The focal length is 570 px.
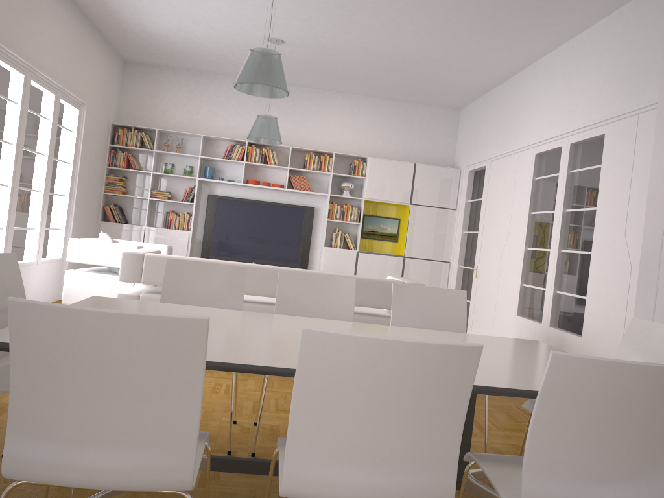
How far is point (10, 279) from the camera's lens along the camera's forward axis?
250 cm

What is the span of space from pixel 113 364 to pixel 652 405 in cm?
141

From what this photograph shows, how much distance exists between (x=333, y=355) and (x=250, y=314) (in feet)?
5.03

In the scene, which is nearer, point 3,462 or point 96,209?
point 3,462

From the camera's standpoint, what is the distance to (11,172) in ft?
18.2

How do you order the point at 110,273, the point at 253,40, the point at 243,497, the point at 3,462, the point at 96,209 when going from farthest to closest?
the point at 96,209, the point at 253,40, the point at 110,273, the point at 243,497, the point at 3,462

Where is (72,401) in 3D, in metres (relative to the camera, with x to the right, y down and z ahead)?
(-0.64, 0.41, 1.42)

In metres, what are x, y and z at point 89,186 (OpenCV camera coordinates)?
(-3.31, -0.69, 7.86)

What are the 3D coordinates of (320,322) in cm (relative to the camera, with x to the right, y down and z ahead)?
(-6, 44, 293)

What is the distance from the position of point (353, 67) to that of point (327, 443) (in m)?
6.93

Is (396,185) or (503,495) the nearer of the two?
(503,495)

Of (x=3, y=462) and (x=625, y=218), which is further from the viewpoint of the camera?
(x=625, y=218)

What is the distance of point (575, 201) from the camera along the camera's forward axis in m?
5.60

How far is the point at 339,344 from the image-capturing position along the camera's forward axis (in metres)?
1.43

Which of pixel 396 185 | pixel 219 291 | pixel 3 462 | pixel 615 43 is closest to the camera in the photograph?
pixel 3 462

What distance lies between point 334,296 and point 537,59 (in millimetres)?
4676

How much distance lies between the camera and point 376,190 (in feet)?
29.2

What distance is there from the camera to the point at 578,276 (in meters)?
5.39

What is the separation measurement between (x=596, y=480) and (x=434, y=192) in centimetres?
759

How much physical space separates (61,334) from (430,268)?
7939mm

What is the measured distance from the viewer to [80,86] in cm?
705

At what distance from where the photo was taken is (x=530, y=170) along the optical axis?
21.6 ft

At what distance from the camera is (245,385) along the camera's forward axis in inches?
168
